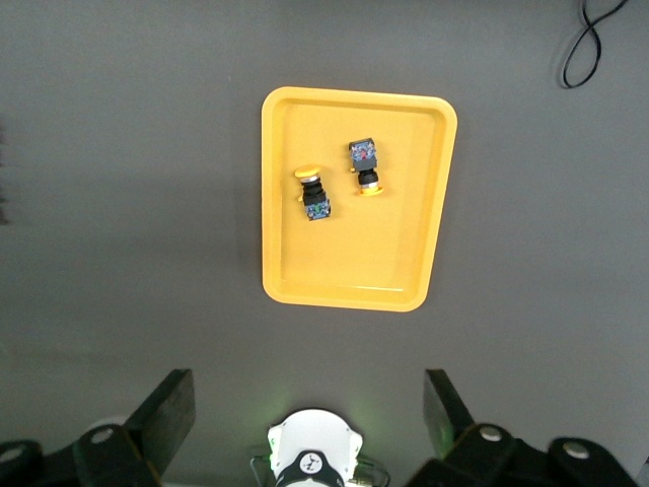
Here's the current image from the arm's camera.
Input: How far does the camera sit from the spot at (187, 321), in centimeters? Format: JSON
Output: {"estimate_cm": 70.4}
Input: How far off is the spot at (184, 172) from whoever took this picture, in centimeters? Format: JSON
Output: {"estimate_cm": 60.0}
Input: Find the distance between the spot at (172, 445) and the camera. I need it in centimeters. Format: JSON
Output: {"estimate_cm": 13.1}
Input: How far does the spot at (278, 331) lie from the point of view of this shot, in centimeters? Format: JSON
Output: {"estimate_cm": 70.4}
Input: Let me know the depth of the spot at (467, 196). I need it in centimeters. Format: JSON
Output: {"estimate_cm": 59.3}
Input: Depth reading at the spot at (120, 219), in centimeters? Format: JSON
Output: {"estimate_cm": 63.5}
